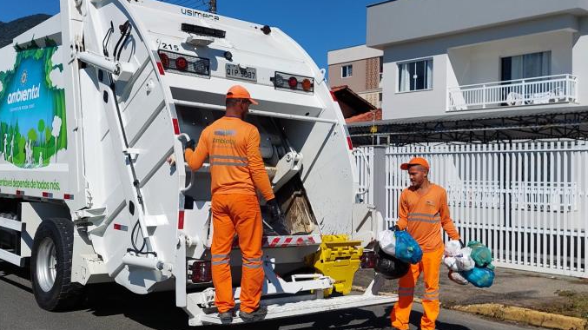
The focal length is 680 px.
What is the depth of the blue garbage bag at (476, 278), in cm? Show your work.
Endpoints: (462, 275), (494, 276)
True size ≈ 30.1 cm
Size in the image = √((494 − 462)² + (276 − 275)²) = 32 px
Depth = focal length × true size / size in the image = 680 × 30.1 / 32 = 639.6 cm
